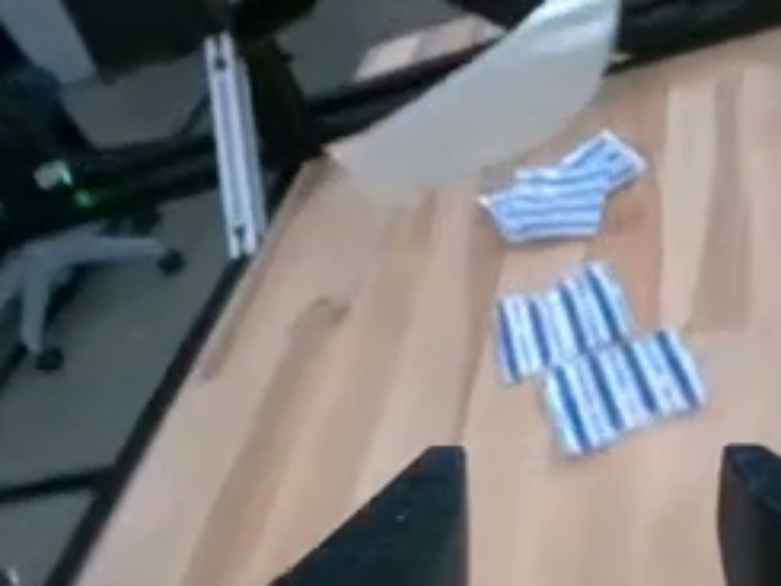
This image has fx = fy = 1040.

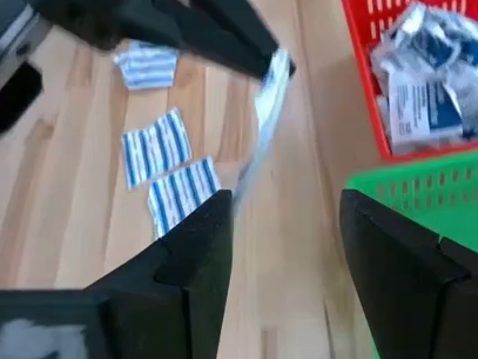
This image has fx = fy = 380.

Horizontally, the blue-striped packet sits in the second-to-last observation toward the right.
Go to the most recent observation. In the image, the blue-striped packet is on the left.
